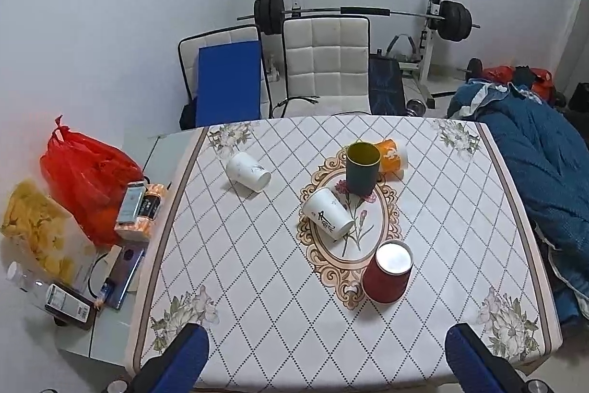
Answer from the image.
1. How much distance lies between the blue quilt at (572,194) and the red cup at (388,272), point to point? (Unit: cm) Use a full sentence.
Going straight from the blue quilt at (572,194) to the red cup at (388,272) covers 124.3 cm.
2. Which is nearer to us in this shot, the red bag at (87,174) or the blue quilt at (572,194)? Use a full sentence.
Of the red bag at (87,174) and the blue quilt at (572,194), the lower depth value goes to the red bag.
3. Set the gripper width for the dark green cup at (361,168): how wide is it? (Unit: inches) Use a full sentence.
The dark green cup at (361,168) measures 2.6 in across.
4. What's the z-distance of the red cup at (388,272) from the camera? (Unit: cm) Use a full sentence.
In camera coordinates, the red cup at (388,272) has a depth of 43.2 cm.
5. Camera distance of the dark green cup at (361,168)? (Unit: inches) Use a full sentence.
From where the picture was taken, the dark green cup at (361,168) is about 21.6 in away.
